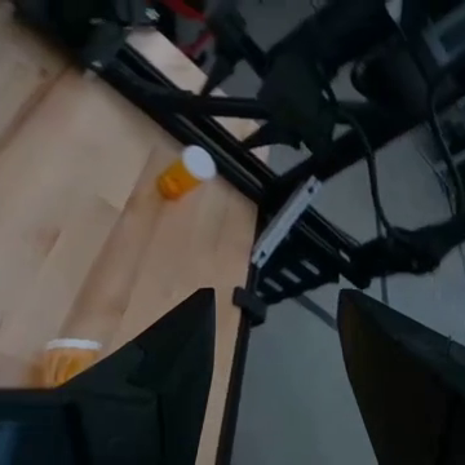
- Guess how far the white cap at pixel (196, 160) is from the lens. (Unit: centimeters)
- 51.1 cm
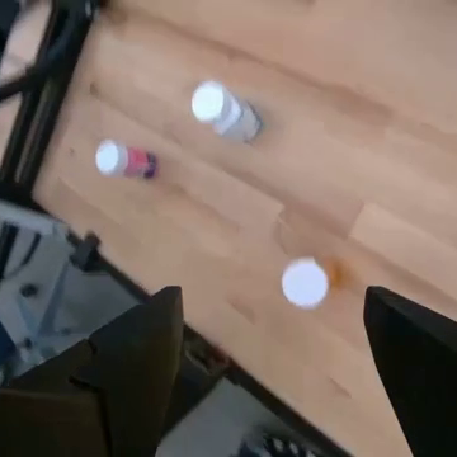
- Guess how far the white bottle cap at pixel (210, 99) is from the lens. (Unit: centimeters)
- 42.1 cm
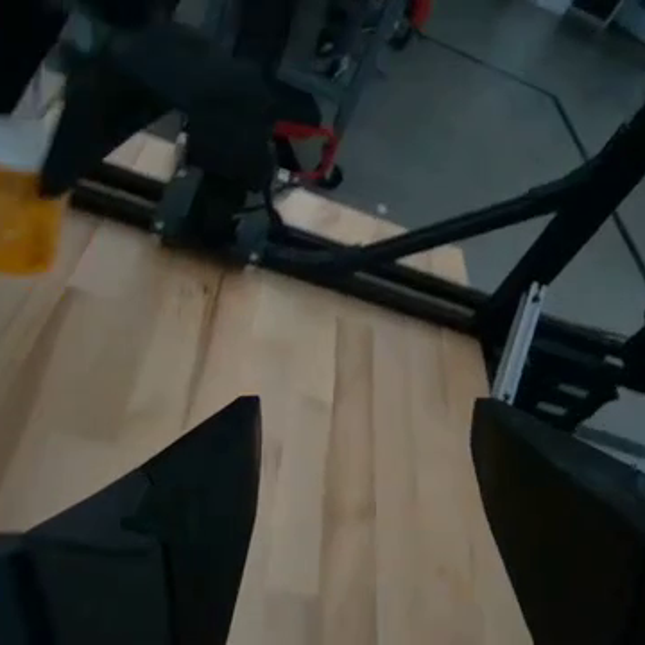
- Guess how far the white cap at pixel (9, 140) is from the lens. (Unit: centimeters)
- 25.7 cm
